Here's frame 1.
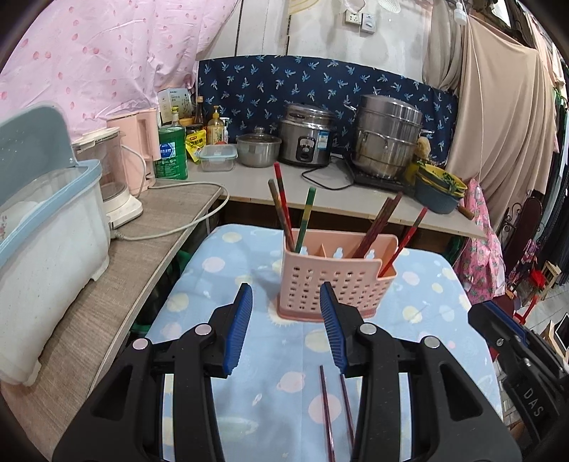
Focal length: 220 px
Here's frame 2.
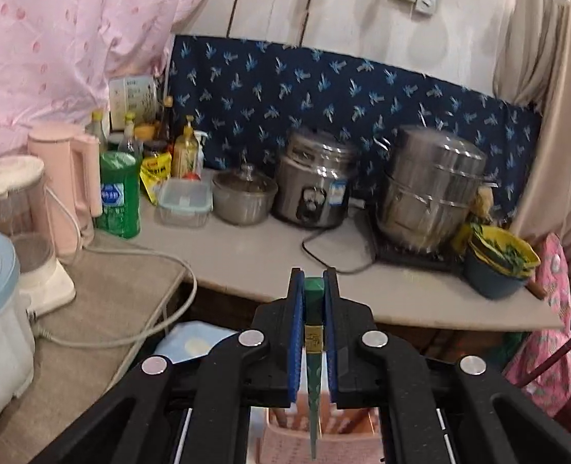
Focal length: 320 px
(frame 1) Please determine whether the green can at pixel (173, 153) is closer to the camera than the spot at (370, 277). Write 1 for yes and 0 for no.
0
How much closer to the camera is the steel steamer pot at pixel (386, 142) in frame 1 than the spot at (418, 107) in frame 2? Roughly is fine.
278 mm
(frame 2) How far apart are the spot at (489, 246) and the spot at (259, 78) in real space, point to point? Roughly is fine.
907 mm
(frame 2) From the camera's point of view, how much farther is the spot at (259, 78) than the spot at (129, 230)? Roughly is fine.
312 mm
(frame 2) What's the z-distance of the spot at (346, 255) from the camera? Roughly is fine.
847 mm
